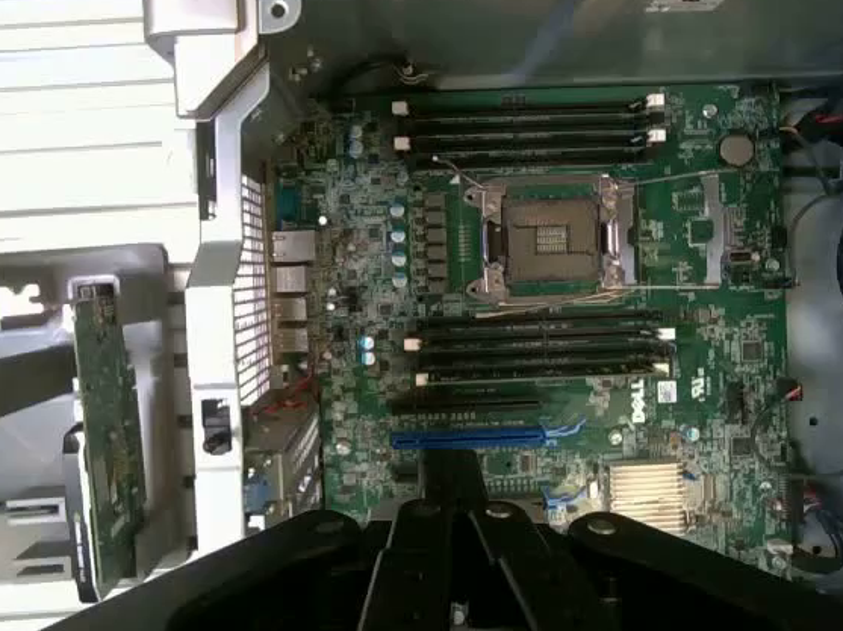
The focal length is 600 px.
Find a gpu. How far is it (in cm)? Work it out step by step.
Pixel: (109, 433)
Endpoints: (99, 282), (122, 577)
Apparent span = √((122 − 99)² + (577 − 282)²) = 296 px
True span ≈ 16.1 cm
Depth = focal length × true span / apparent span = 600 × 16.1 / 296 = 32.6 cm
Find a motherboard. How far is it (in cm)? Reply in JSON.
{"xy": [677, 297], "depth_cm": 35.6}
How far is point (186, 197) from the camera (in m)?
0.378
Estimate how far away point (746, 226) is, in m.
0.354
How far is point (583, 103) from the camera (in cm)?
35.1
